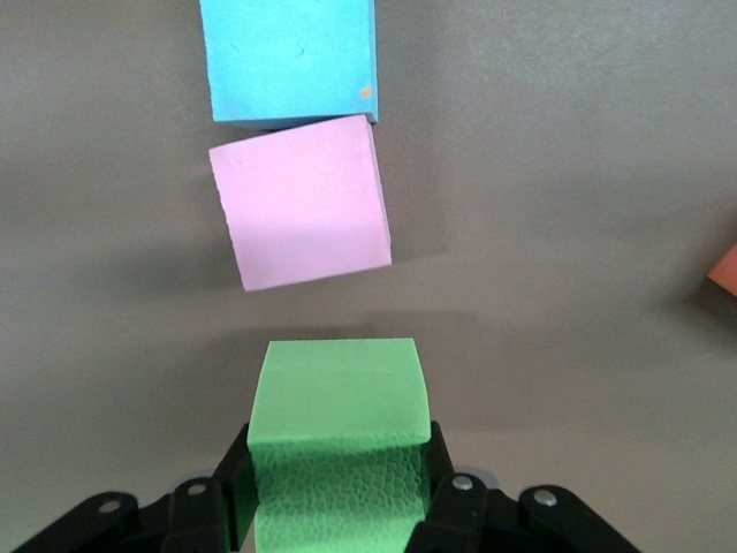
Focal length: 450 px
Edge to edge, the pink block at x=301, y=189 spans 6 centimetres.
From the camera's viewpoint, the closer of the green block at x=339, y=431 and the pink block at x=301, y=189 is the green block.
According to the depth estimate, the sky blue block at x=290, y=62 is 16 centimetres from the camera.
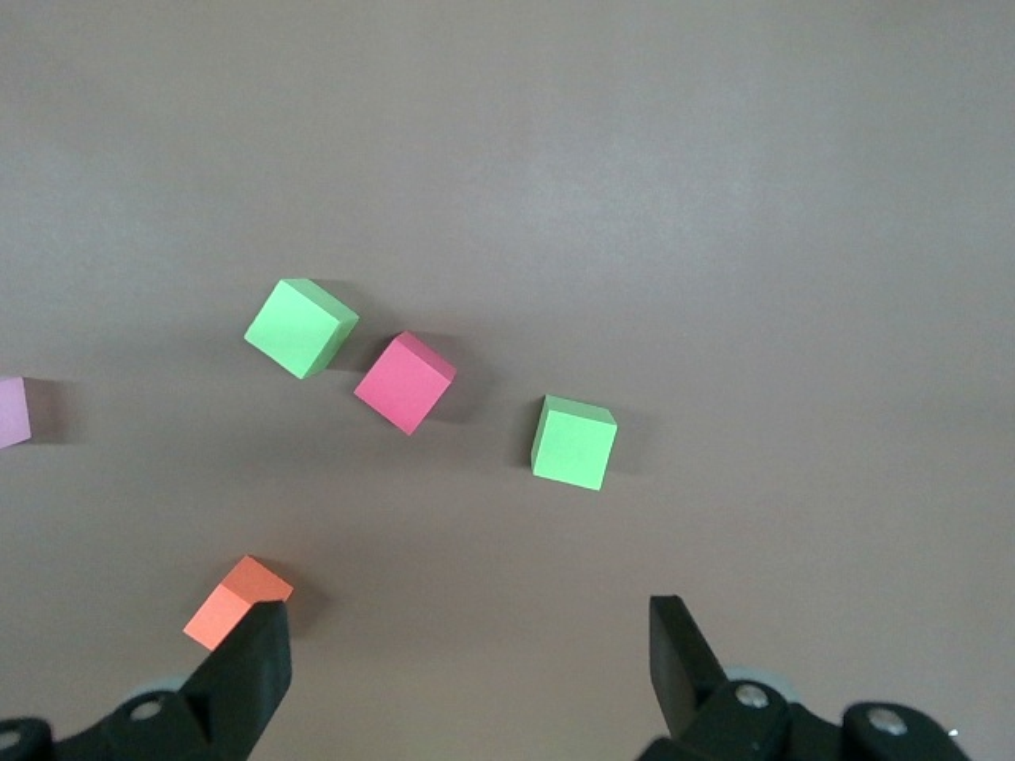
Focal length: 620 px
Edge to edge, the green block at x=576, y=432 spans 6 centimetres.
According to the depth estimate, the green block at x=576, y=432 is 52 centimetres from the camera.
